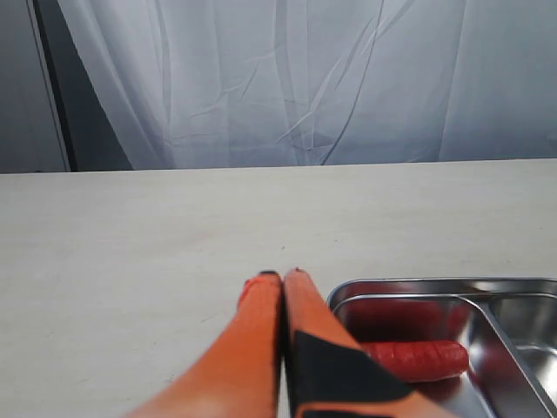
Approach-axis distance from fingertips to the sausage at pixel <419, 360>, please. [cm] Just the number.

15

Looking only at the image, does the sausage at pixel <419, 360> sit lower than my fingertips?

yes

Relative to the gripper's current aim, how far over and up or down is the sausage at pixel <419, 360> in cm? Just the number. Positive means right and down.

(10, 16)

